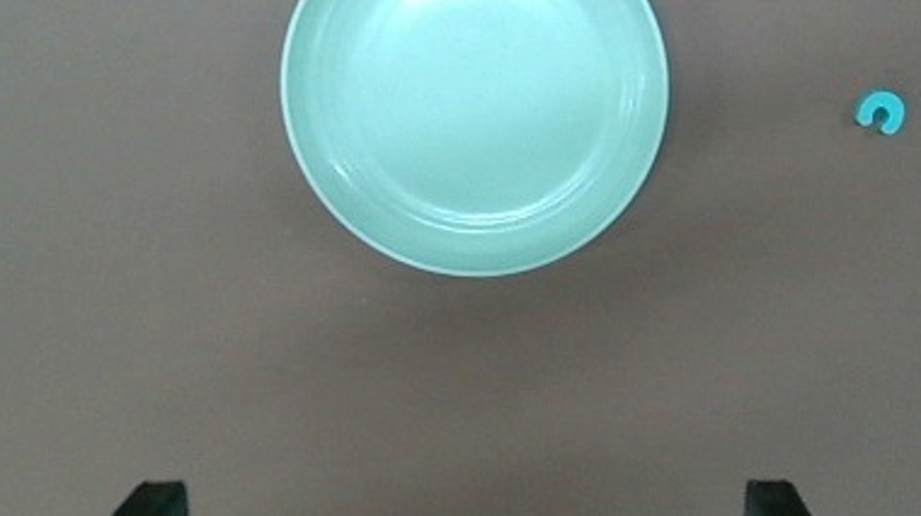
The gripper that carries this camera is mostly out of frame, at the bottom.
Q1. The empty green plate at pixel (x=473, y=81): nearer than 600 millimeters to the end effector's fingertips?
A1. Yes

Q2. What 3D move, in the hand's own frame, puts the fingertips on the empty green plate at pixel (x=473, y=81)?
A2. Left: 19 millimeters, then up: 67 millimeters, then forward: 341 millimeters

